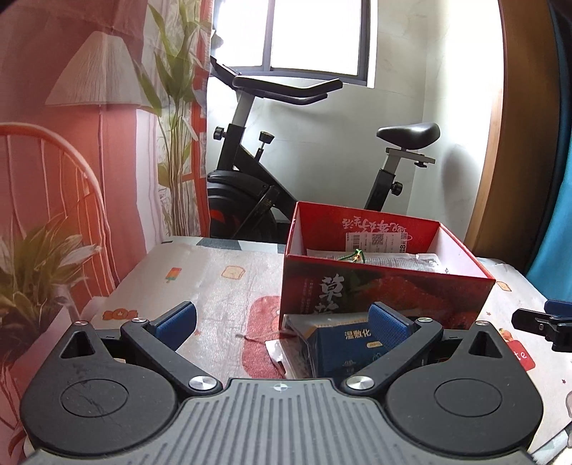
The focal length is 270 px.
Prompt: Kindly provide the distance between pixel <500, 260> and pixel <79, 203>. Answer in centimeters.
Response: ~103.7 centimeters

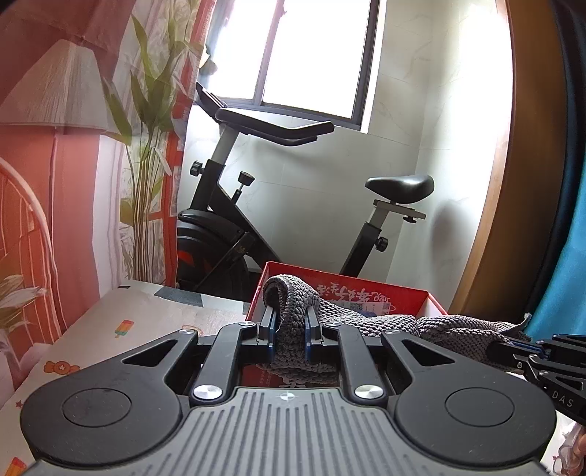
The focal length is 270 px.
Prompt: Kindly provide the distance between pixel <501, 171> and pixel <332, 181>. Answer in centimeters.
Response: ~71.8 centimeters

